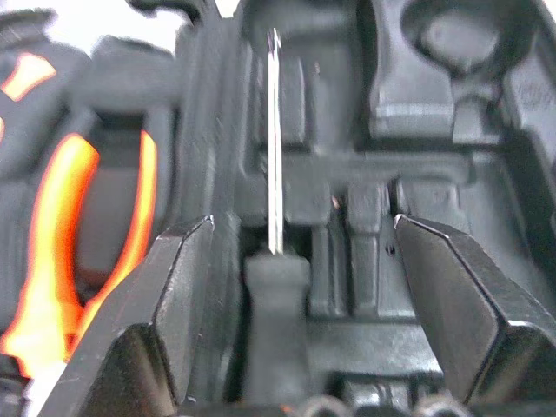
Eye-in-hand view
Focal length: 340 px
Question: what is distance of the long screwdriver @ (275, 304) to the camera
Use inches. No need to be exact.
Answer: 4 in

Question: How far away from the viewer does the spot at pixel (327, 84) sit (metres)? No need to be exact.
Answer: 0.15 m

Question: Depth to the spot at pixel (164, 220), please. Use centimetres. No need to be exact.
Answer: 12 cm

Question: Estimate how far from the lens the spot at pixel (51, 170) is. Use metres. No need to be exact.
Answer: 0.12 m

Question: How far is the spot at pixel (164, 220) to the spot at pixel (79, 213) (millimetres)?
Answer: 35 mm

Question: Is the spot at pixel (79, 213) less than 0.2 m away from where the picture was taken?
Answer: yes

